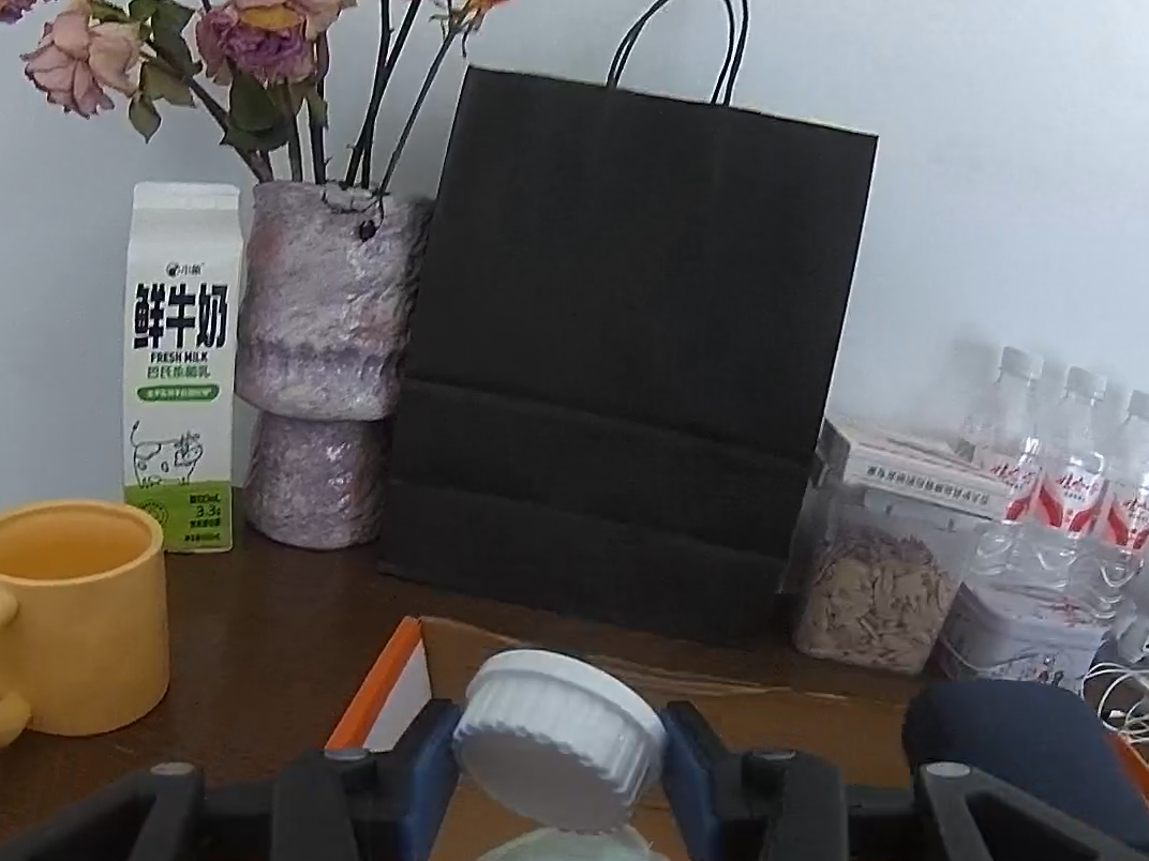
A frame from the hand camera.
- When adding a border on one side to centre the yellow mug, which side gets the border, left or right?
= left
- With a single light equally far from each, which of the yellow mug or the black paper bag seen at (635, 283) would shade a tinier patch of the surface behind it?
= the yellow mug
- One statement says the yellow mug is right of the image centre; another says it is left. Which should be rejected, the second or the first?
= the first
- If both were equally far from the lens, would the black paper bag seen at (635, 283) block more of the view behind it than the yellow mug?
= yes
